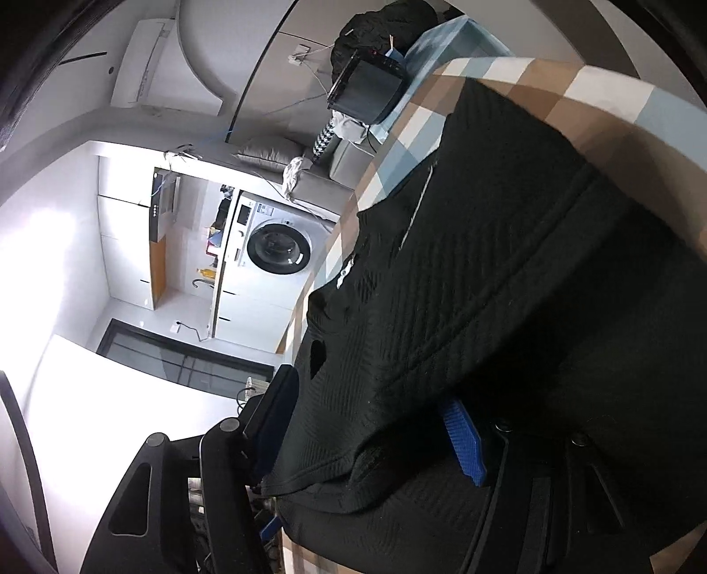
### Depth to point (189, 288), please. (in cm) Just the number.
302.6

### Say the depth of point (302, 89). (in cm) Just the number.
186.6

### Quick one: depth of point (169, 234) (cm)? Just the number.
250.7

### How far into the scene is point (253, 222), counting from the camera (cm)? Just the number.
197.8

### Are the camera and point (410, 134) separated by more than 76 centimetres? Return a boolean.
false

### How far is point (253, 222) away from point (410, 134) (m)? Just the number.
1.949

